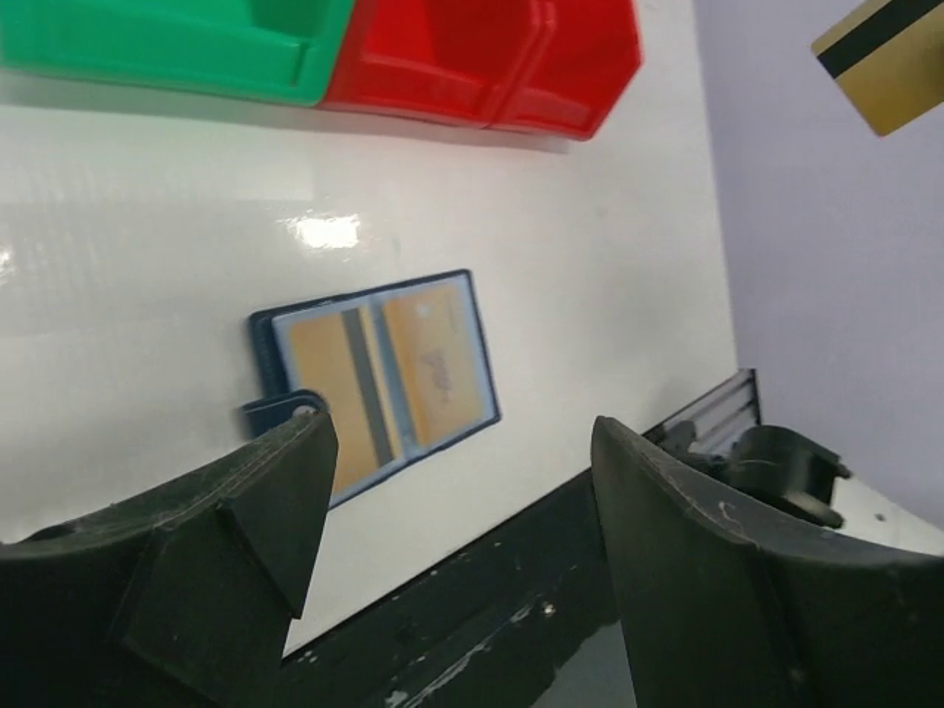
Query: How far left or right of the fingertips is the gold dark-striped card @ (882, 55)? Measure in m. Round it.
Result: right: 0.16 metres
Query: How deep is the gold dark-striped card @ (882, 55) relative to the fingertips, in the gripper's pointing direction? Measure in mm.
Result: ~158 millimetres
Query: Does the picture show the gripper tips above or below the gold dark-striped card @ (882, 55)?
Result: below
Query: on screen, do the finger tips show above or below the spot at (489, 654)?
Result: above
